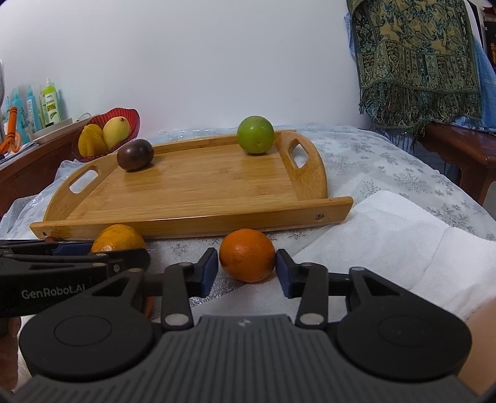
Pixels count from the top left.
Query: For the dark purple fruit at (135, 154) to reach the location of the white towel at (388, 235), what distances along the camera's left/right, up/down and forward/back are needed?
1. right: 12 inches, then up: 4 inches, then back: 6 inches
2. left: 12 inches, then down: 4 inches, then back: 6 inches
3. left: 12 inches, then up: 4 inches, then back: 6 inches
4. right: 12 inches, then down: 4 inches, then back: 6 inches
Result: 4
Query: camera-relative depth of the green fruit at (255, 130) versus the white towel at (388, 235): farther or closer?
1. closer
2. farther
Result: 2
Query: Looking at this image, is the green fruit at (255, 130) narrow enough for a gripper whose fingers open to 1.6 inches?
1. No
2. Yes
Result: 1
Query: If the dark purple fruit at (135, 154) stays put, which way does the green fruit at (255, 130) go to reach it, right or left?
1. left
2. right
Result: 1
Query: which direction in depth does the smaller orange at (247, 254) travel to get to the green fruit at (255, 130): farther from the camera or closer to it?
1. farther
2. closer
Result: 1
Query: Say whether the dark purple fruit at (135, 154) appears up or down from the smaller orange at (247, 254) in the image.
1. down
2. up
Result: 2
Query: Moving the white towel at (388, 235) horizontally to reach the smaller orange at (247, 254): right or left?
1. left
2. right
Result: 1
